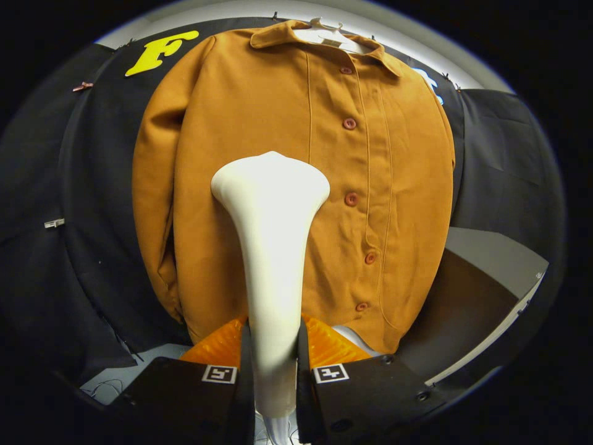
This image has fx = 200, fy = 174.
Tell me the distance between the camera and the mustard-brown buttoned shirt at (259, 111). ~17.3 cm
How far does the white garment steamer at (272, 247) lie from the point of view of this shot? ~12.1 cm
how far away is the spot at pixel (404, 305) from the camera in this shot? ~23.5 cm
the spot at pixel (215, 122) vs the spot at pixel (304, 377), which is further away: the spot at pixel (215, 122)
